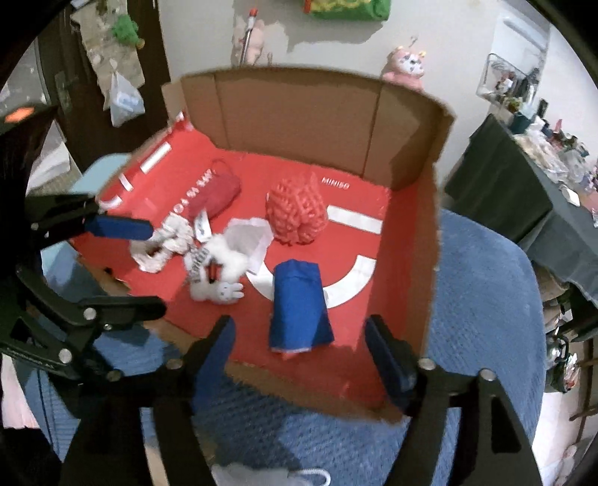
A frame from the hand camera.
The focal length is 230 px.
Question: What's the distance from my viewpoint to the spot at 475,317?
Answer: 0.185m

Question: What distance separates the spot at 367,72 from the camera?
Answer: 0.730m

Question: What's the depth of the spot at 354,166 in this frame?
Answer: 0.269m

Question: What's the range from the camera to the spot at 230,378?
Answer: 0.163m

Question: How long would a straight line from the spot at 279,372 to the spot at 230,378 be?
Answer: 0.042m

Question: Quick one: depth of the spot at 299,427?
Answer: 0.143m

